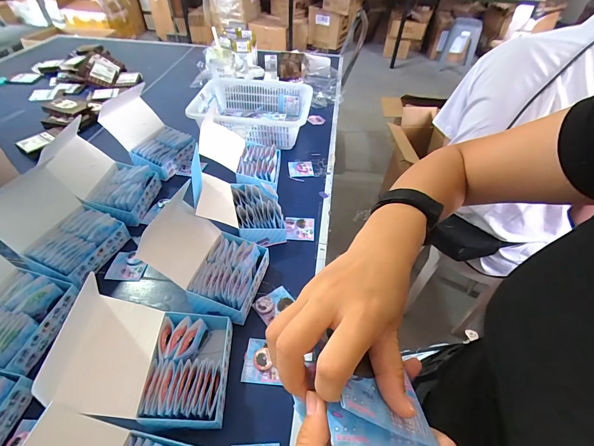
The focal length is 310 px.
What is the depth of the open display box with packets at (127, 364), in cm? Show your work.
Edges: (45, 356), (223, 416)
True size ~ 26.7 cm
Size in pixels = sqrt((223 - 45)**2 + (416 - 356)**2) = 188 px
Depth = focal length * true size / size in pixels = 310 * 26.7 / 188 = 44.0 cm
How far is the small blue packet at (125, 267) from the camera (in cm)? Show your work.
Edges: (109, 267), (146, 267)
True size ~ 7.5 cm
Size in pixels = 146 - 109 = 37 px
Depth = focal length * true size / size in pixels = 310 * 7.5 / 37 = 62.8 cm
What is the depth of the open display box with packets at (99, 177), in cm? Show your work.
Edges: (53, 139), (148, 209)
True size ~ 27.0 cm
Size in pixels = sqrt((148 - 53)**2 + (209 - 139)**2) = 118 px
Depth = focal length * true size / size in pixels = 310 * 27.0 / 118 = 70.9 cm
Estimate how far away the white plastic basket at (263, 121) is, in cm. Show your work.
Edges: (198, 92), (306, 122)
True size ~ 35.3 cm
Size in pixels = sqrt((306 - 198)**2 + (122 - 92)**2) = 112 px
Depth = focal length * true size / size in pixels = 310 * 35.3 / 112 = 97.7 cm
